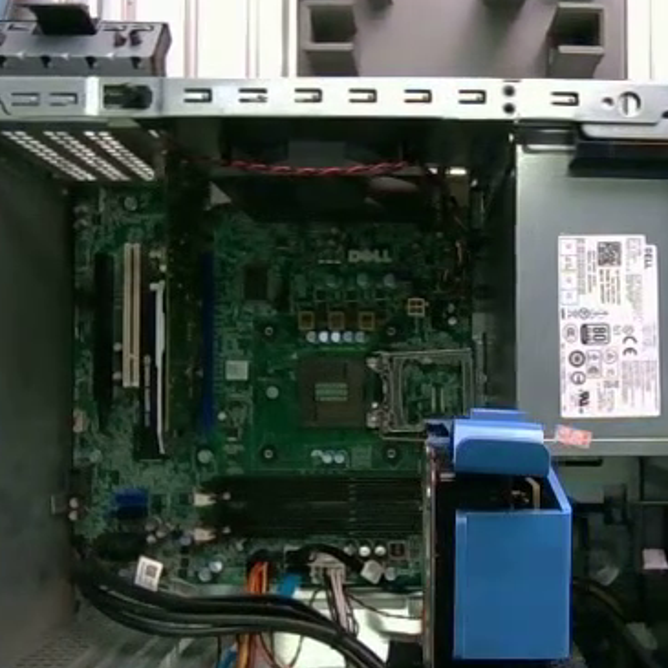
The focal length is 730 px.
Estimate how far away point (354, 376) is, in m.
0.443
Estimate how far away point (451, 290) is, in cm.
44.6
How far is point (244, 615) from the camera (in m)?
0.375
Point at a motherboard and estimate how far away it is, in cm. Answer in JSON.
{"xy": [268, 363], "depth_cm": 44.3}
